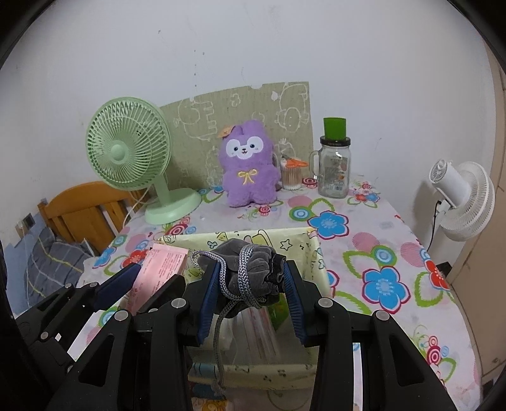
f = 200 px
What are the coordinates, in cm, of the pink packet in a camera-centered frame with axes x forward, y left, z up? (14.9, 7.3, -3.8)
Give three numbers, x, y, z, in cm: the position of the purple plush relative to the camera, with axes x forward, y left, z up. (43.5, 0.3, 9.2)
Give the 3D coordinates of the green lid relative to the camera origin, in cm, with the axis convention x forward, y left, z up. (35.5, -17.7, 19.2)
